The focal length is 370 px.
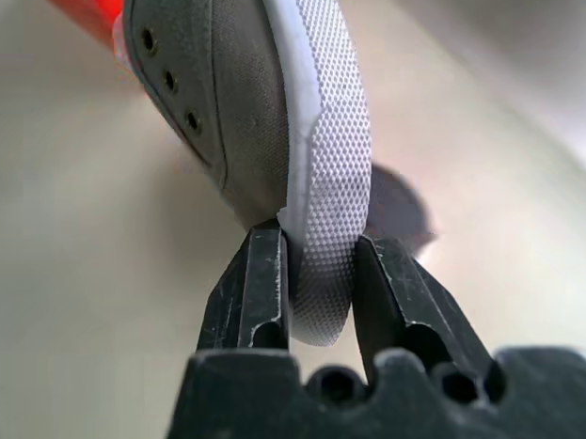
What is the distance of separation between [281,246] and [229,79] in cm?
4.8

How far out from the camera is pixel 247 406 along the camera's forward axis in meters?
0.051

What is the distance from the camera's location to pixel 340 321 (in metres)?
0.095

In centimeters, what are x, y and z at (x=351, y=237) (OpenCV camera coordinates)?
(1.3, 0.4, 8.3)

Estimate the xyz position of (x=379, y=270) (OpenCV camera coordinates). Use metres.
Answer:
(0.017, 0.010, 0.072)

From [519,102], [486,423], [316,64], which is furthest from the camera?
[519,102]

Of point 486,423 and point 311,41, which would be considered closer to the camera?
point 486,423

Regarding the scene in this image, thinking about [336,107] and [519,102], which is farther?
[519,102]

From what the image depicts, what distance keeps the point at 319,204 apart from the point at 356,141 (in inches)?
0.61

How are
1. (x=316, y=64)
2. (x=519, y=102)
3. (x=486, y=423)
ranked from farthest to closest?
(x=519, y=102), (x=316, y=64), (x=486, y=423)

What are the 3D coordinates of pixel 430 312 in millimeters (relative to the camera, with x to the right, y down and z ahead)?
(24, 16, 65)

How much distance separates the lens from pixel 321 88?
0.074 metres

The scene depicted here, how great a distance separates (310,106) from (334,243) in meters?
0.029

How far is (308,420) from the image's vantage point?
4.9 centimetres

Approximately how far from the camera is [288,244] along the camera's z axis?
8.4 cm

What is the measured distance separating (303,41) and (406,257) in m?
0.048

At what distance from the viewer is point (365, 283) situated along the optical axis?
8.0 cm

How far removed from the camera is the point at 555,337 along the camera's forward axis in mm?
199

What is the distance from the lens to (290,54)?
7.5cm

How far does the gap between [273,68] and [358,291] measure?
5.4 cm

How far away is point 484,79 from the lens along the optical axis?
0.844 feet
